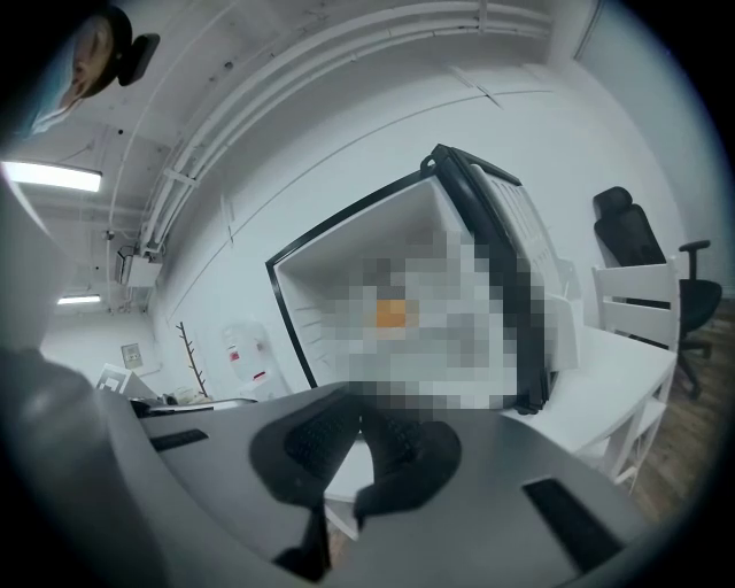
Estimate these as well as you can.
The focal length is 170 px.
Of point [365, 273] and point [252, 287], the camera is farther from point [252, 287].
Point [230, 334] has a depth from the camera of 1093 mm.
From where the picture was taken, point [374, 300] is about 515 mm away.
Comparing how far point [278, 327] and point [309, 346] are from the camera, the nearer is point [309, 346].
